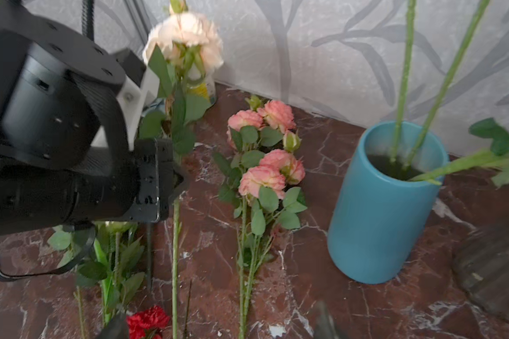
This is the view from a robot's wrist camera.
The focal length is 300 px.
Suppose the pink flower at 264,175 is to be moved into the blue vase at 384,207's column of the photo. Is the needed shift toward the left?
No.
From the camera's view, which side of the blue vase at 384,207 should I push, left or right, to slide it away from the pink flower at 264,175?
Left.
